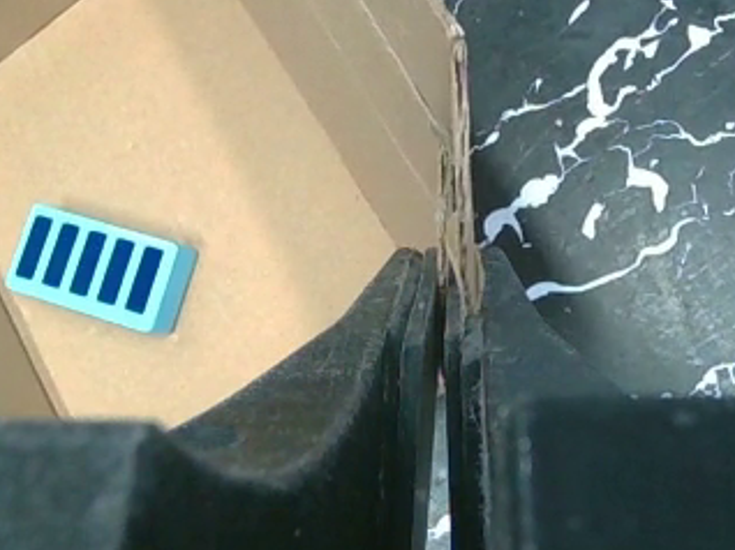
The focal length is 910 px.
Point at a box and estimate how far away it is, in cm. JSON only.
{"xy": [218, 63], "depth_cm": 31.2}
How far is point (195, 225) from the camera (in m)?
0.300
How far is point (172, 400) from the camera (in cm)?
28.9
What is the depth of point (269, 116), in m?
0.303
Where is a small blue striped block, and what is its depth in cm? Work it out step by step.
Position in the image: (88, 266)
Edge pixels: (19, 243), (184, 295)
Span in the image = √((184 - 19)² + (295 - 243)²) = 173 px
Real span ≈ 5.9 cm
Depth = focal length · real span / span in the image = 910 · 5.9 / 173 = 31.0 cm
